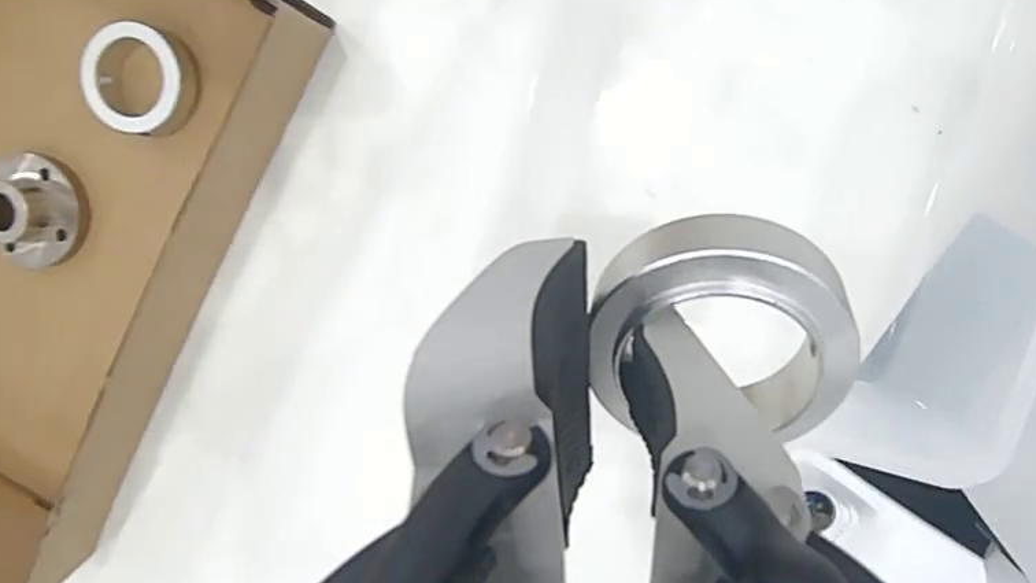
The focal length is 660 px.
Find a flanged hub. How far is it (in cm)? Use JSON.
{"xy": [29, 211], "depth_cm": 29.5}
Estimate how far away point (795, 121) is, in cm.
30.1
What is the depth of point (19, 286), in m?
0.323
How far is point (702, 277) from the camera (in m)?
0.120
